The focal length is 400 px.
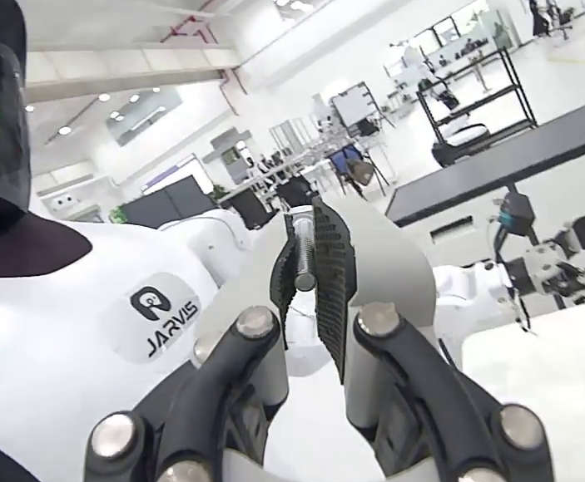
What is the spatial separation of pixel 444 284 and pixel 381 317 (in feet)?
1.767

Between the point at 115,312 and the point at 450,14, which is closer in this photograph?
the point at 115,312

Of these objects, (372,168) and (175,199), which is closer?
(372,168)

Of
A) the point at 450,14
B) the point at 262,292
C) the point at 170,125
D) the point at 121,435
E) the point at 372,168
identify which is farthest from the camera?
the point at 170,125

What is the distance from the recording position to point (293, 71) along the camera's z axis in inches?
243.51

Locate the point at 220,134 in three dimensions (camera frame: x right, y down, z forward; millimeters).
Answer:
(-1180, -1665, 6416)

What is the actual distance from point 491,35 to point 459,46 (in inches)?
18.48

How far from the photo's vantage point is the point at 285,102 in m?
6.328

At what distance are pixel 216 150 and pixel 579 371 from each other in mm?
6226

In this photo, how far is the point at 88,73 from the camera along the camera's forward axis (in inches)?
214.82

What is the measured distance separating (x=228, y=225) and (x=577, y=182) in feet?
2.609

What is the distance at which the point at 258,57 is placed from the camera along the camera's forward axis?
6.264m

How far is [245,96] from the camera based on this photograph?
6442 mm

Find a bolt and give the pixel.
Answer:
(304, 258)

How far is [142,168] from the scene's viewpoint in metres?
6.390

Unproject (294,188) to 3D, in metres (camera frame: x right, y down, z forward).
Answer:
(-0.018, -0.501, 3.897)

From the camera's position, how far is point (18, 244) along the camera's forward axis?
383 millimetres

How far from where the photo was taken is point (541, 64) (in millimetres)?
4759
